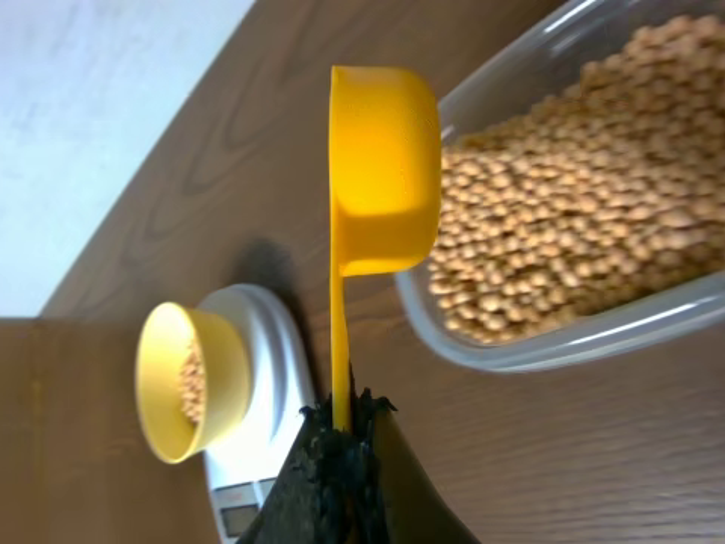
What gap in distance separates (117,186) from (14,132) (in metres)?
0.152

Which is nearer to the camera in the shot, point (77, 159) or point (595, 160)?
point (595, 160)

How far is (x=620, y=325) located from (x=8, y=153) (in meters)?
0.664

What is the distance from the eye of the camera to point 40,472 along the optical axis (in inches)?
35.90

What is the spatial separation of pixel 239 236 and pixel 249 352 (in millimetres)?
137

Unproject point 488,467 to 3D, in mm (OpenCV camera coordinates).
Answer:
(68, 107, 271)

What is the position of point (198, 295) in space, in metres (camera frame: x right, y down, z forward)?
(-0.173, 0.025, 0.507)

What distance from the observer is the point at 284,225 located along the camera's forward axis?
410 mm

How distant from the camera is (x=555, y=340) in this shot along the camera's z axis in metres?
0.181

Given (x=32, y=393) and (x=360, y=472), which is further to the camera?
(x=32, y=393)

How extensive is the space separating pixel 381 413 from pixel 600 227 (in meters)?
0.146

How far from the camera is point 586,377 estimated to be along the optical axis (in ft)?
0.785

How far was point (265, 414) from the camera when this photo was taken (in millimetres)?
356

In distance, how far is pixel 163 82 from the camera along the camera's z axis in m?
0.525

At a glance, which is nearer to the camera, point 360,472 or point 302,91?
point 360,472

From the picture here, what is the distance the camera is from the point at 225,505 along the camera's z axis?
0.413 m

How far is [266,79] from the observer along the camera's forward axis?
1.457ft

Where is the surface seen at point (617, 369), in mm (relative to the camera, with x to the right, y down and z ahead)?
(116, 45, 231)

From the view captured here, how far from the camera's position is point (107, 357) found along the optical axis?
685mm

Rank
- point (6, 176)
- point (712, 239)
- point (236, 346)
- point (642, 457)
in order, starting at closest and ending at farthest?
point (712, 239), point (642, 457), point (236, 346), point (6, 176)

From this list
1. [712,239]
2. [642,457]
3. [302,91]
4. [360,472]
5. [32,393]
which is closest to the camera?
[360,472]

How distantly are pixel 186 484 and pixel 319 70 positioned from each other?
429 mm

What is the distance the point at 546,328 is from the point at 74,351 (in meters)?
0.836
